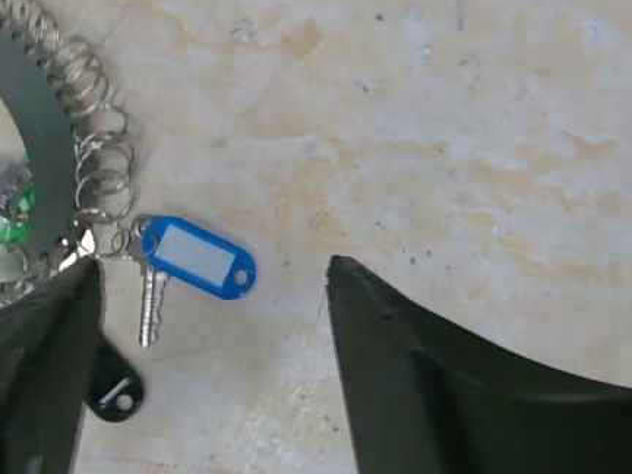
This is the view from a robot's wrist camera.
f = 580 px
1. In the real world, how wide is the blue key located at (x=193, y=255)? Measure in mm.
22 millimeters
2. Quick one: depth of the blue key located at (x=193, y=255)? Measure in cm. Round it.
23 centimeters
